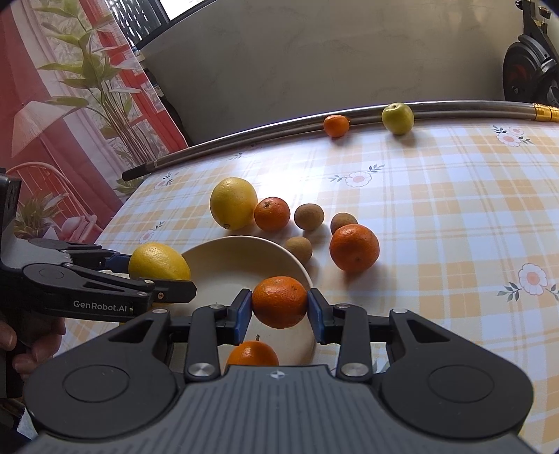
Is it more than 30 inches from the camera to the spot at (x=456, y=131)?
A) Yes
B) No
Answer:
B
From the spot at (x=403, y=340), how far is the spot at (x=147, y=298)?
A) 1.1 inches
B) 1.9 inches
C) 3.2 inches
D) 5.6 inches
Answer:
D
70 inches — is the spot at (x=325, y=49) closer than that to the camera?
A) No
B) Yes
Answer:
B
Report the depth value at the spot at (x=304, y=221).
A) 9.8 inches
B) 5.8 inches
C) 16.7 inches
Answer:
A
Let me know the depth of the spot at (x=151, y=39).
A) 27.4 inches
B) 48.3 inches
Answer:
B
